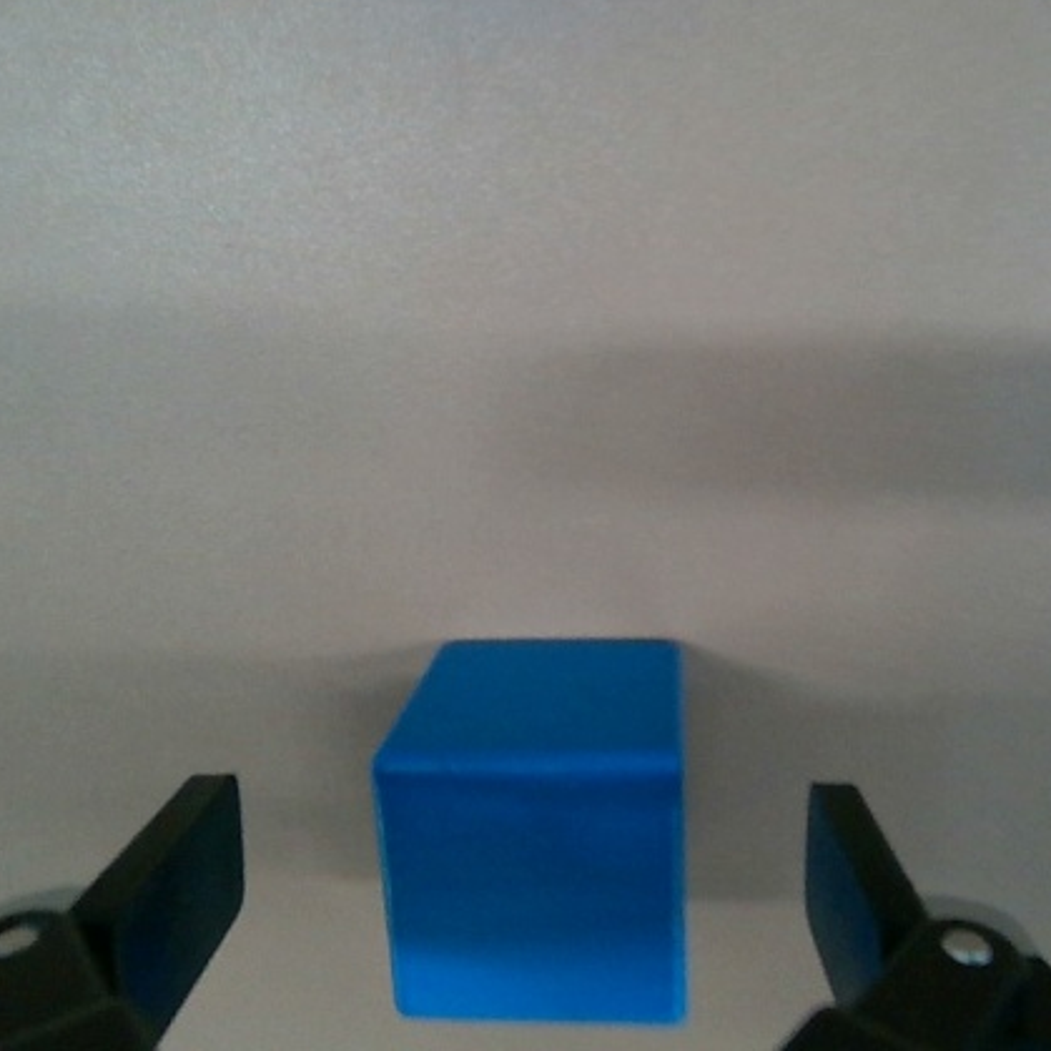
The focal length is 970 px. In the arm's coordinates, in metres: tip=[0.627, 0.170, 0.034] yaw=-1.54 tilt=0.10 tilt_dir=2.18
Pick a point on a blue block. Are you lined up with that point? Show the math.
Blue block: at (528, 768)
Going straight down, the gripper lands at: (534, 806)
Gap right in the picture ≈ 0.000 m
Gap up in the picture ≈ 0.010 m
Picture right, in the arm's axes = (cos(yaw), sin(yaw)) = (cos(-1.54), sin(-1.54)) = (0.031, -1.000)
Picture up, in the arm's axes = (-sin(yaw), cos(yaw)) = (1.000, 0.031)
Move = gap right × picture right + gap up × picture up = 0.000 × (0.031, -1.000) + 0.010 × (1.000, 0.031) = (0.010, 0.000) m
Goal = tip + move = (0.627, 0.170) + (0.010, 0.000) = (0.637, 0.170) m
Length of the move = √(0.010² + 0.000²) = 0.010 m
Lined up (within 0.02 m)? 0.010 < 0.02, so yes
